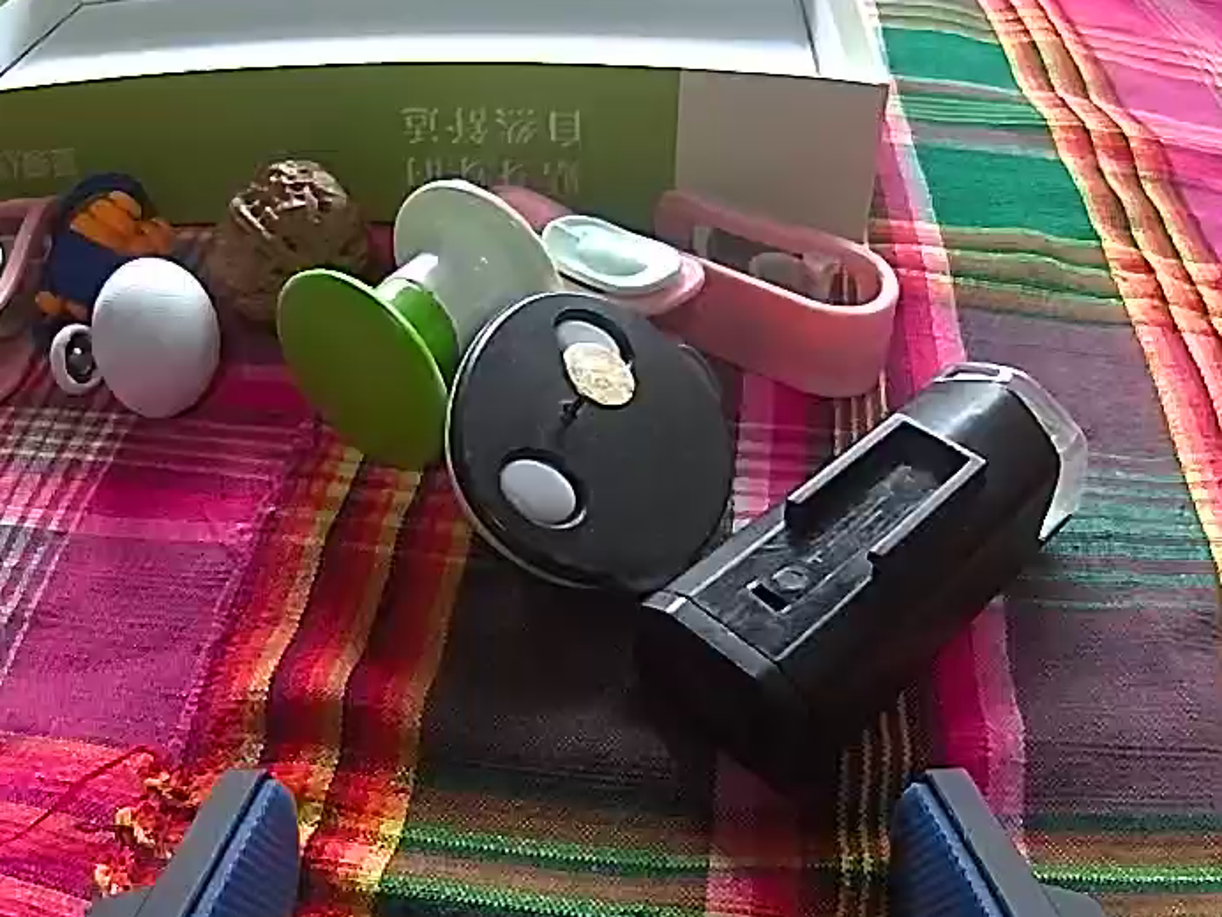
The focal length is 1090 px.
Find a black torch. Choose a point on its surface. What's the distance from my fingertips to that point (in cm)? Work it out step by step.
Where the fingertips would meet: pixel (593, 816), depth ~ 12.9 cm
Black torch: pixel (860, 552), depth ~ 12.7 cm
Forward = object depth - fingertip depth = 12.7 - 12.9 = -0.2 cm
Right of the fingertips ~ 3.2 cm
Down from the fingertips ~ -3.2 cm
Distance = sqrt(forward**2 + right**2 + down**2) = sqrt((-0.2)**2 + 3.2**2 + (-3.2)**2) = 4.5 cm
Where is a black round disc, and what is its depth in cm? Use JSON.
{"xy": [590, 437], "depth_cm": 14.4}
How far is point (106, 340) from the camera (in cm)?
15.8
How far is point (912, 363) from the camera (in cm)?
18.2
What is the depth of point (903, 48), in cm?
27.4
